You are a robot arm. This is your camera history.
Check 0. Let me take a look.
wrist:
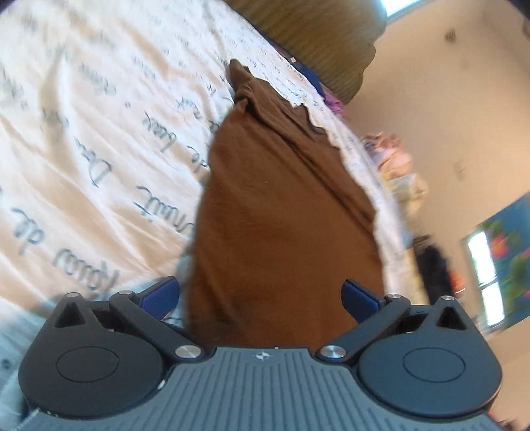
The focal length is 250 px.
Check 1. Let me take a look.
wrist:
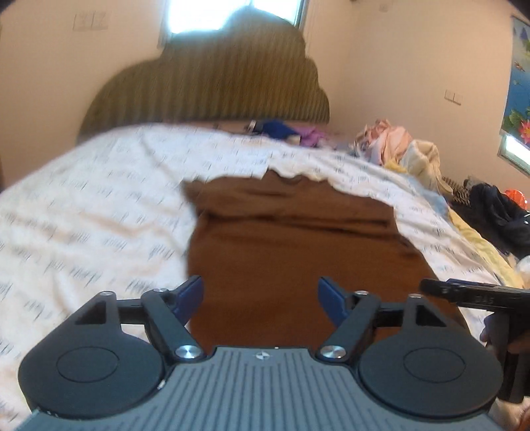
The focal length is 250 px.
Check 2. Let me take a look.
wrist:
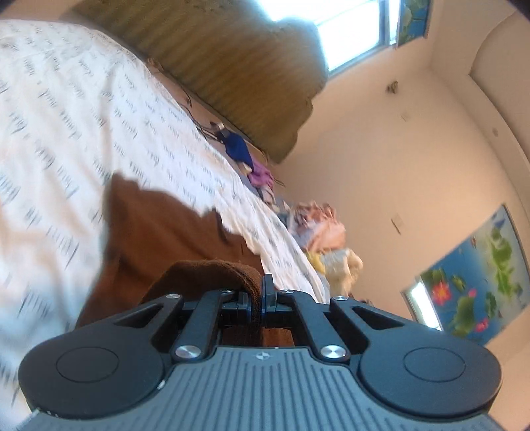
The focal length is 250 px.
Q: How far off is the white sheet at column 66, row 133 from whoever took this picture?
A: 209 millimeters
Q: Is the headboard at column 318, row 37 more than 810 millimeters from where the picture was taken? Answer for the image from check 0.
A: yes
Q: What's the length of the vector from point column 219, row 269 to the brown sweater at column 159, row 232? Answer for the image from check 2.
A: 188 millimeters
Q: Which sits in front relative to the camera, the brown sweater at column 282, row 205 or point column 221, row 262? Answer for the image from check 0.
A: point column 221, row 262
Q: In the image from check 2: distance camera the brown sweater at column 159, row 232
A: 284 millimeters
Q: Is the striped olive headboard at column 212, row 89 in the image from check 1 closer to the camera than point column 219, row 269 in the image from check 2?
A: no
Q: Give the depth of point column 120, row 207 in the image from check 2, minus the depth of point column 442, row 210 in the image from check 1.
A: -375 millimeters
